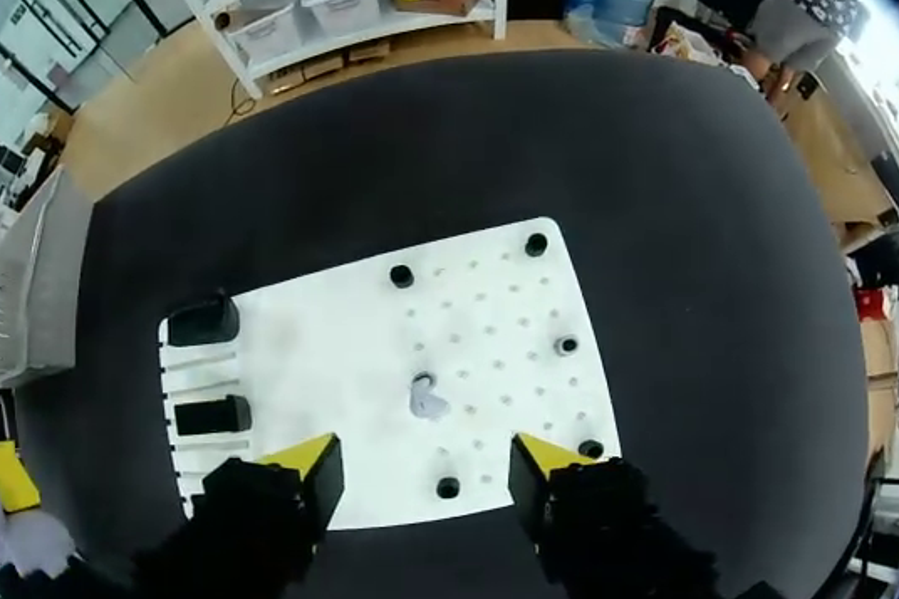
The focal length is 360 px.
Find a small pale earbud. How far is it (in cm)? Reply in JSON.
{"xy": [423, 396], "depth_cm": 16.0}
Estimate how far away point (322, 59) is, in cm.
121.1
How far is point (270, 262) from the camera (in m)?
0.22
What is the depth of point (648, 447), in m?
0.17
